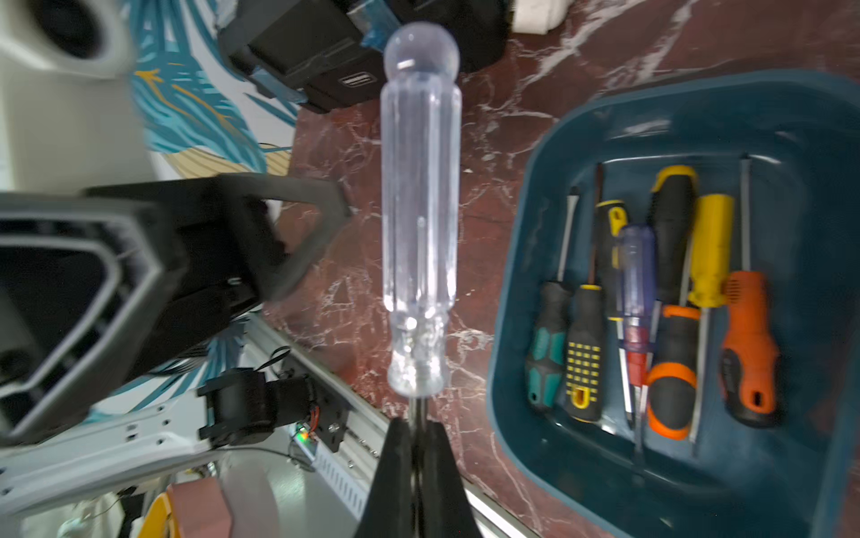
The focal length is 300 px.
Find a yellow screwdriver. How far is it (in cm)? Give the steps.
Pixel: (715, 208)
Edge pixels: (697, 436), (715, 194)
Apparent span = √((715 - 697)² + (436 - 194)²) = 243 px
Physical span ≈ 14.8 cm
Distance = focal length × physical span / apparent span = 300 × 14.8 / 243 = 18.3 cm
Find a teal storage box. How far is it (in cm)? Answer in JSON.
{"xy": [763, 483], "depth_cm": 17.9}
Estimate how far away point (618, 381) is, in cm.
22.9
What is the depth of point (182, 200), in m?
0.14
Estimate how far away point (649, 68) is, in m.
0.24
